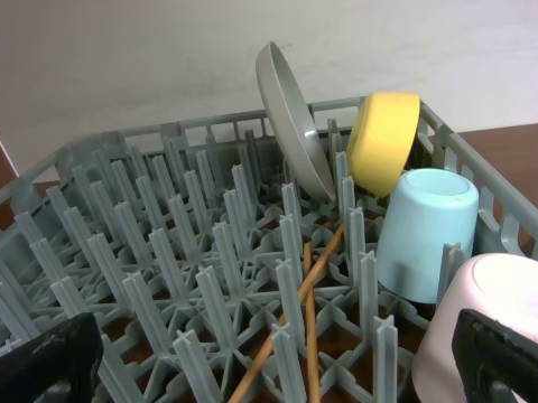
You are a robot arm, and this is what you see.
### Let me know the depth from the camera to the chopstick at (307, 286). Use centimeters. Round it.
30 cm.

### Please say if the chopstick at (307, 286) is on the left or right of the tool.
Right.

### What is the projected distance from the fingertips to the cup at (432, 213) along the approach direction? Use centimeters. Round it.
15 cm.

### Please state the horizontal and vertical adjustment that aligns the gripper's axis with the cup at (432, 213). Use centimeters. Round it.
10 cm right, then 4 cm down.

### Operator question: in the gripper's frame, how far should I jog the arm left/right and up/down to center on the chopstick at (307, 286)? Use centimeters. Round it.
2 cm right, then 12 cm down.

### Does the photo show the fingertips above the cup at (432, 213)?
No.

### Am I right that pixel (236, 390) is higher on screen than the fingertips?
No.

